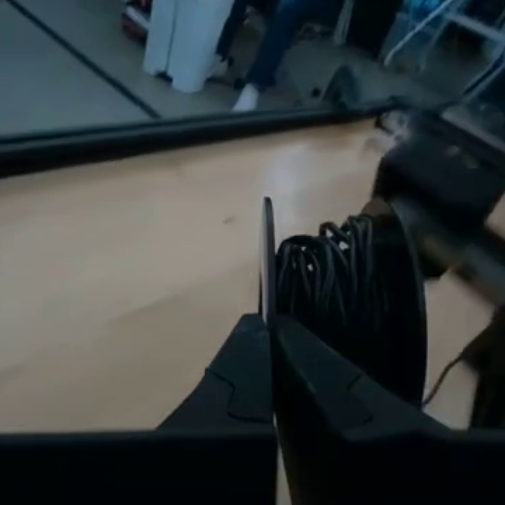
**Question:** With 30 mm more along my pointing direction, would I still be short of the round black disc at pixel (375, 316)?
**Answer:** nope

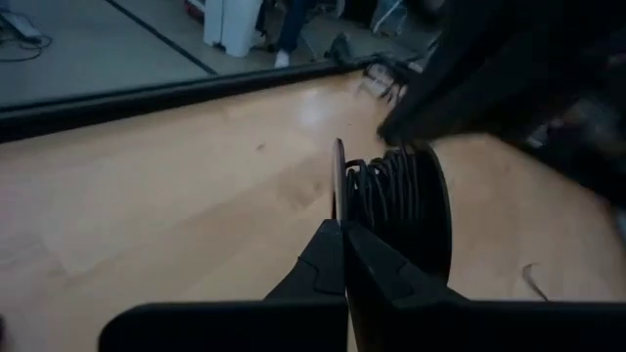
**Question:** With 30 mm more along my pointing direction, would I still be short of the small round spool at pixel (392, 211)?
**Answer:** nope

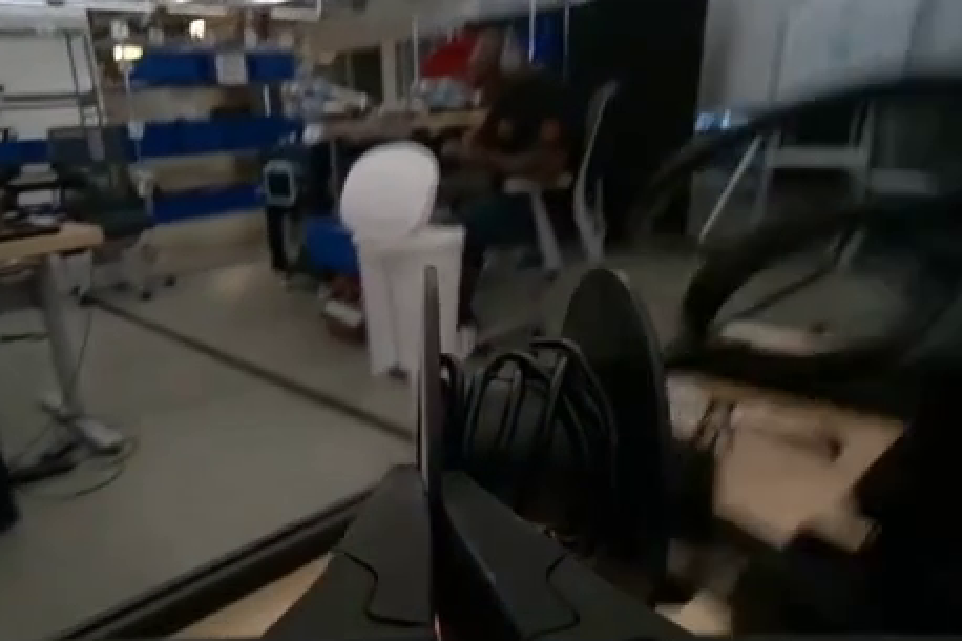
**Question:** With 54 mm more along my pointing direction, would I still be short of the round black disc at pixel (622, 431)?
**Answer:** nope

